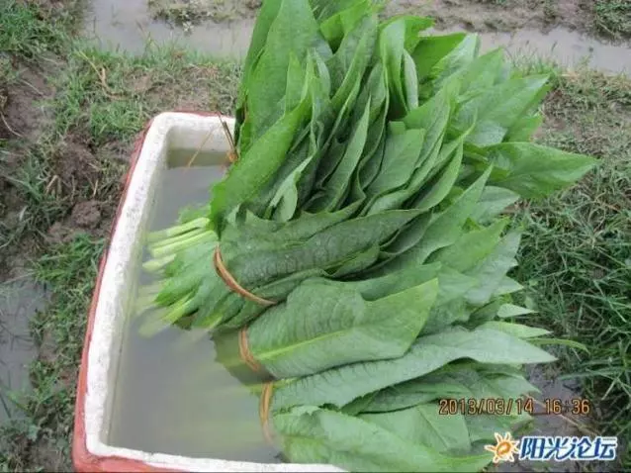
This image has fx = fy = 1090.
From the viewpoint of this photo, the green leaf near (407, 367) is 105.3 centimeters away.
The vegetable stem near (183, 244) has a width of 0.9 centimeters.
